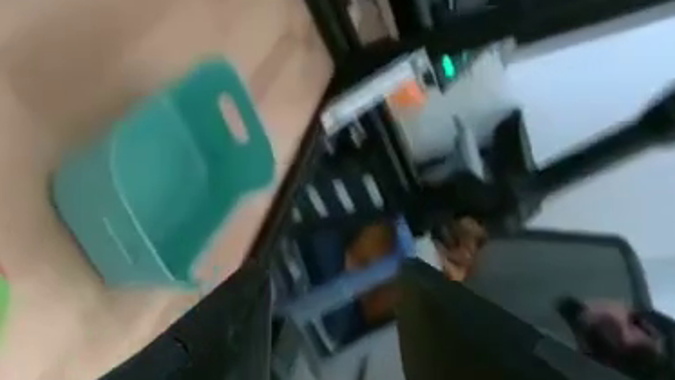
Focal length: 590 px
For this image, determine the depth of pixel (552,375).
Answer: 2.6 inches from the camera.
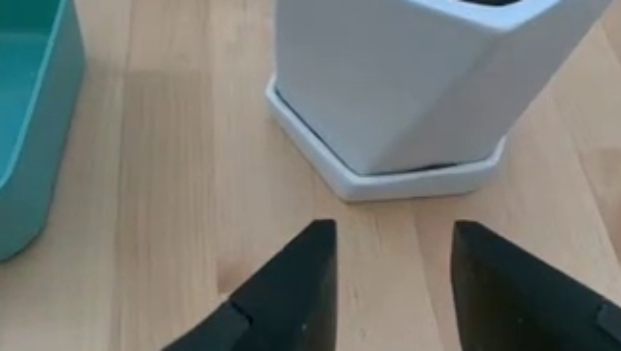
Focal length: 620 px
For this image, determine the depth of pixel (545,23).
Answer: 7.6 inches from the camera.
